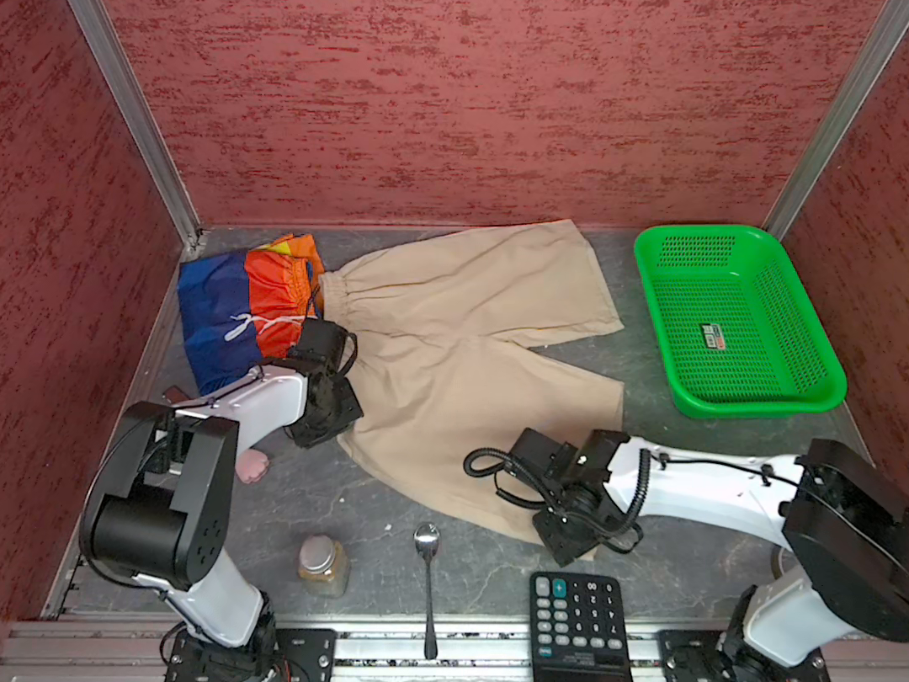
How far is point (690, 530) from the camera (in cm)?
87.2
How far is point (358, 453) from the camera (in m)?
0.92
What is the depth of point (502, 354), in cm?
102.9
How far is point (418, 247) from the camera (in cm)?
118.1
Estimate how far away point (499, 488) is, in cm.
70.9
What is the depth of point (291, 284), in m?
1.08
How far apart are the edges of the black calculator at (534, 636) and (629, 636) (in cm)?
11.9
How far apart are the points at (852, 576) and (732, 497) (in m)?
0.09
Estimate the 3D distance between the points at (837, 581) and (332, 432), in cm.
61.6
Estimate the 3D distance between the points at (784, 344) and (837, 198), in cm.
29.1
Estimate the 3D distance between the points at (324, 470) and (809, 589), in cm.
63.6
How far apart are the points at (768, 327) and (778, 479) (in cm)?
66.9
